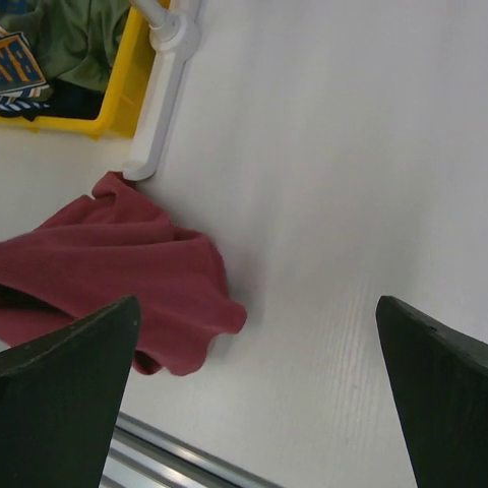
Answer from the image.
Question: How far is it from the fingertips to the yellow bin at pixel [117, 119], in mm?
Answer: About 399 mm from the yellow bin.

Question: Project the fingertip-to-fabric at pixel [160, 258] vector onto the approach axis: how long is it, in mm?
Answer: 126 mm ahead.

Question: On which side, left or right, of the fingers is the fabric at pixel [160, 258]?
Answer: Hmm, left.

